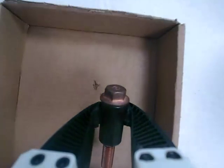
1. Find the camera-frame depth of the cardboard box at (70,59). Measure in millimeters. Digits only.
170
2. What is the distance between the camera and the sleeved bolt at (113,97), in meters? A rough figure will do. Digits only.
0.11
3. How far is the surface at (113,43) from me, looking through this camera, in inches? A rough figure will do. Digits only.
7
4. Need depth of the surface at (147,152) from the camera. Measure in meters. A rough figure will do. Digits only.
0.08
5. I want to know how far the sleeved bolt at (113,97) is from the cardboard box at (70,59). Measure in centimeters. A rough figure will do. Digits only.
8
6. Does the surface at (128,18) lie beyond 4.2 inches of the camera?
Yep.
